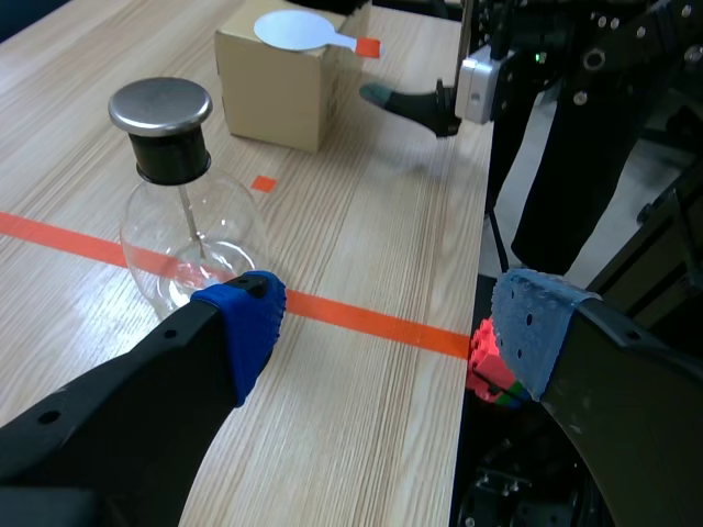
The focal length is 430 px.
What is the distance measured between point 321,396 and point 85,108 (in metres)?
0.40

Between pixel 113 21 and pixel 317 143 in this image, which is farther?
pixel 113 21

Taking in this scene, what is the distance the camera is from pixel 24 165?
39.5cm

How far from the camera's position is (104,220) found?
1.192 feet

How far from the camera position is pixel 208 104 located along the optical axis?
0.22 metres

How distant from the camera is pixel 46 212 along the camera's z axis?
1.194 ft

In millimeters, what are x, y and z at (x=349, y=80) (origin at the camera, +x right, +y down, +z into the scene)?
(-5, -214, 481)

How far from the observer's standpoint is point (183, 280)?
0.893 feet

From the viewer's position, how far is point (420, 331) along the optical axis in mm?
322

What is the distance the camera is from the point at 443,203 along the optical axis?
0.40 metres

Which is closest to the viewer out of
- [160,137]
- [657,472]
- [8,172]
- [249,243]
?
[657,472]

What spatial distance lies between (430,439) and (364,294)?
0.382ft

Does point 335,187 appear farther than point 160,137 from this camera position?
Yes

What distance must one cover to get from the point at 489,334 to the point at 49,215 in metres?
0.37

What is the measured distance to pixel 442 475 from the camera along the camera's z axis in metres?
0.26

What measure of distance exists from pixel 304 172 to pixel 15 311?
0.838 ft

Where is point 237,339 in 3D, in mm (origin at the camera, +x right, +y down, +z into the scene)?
(-29, 17, 108)

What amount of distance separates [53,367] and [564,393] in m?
0.31

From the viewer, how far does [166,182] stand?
234mm

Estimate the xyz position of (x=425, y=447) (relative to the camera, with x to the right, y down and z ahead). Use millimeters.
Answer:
(45, 111, 272)

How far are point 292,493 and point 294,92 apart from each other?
0.32 meters

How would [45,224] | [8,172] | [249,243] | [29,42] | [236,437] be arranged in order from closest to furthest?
[236,437], [249,243], [45,224], [8,172], [29,42]
